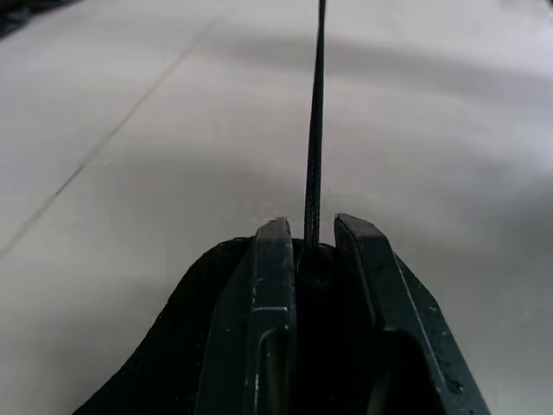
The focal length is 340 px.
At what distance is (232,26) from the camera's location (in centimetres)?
34.3

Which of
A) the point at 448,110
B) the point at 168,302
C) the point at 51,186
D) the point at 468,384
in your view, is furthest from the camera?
the point at 448,110

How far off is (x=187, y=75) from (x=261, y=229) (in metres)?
0.23

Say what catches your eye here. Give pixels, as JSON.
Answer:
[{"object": "black fabric", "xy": [174, 354]}]

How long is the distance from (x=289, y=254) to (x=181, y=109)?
0.669ft

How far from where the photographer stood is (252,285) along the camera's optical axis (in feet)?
0.21

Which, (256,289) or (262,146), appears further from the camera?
(262,146)

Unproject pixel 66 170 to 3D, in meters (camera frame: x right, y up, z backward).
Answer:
(-0.125, 0.022, -0.200)

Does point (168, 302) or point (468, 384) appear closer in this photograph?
point (468, 384)

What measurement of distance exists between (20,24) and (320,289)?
398 millimetres

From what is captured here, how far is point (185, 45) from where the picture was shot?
31.2cm

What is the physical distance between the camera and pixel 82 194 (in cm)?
18.8

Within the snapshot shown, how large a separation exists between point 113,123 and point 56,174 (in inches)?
2.11

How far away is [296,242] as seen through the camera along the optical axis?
0.293 feet

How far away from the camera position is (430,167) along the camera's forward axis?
0.21 m

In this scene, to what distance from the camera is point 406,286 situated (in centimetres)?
6.4

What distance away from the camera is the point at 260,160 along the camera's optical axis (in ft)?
0.69

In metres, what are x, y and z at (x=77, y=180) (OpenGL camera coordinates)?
(-0.115, 0.016, -0.196)
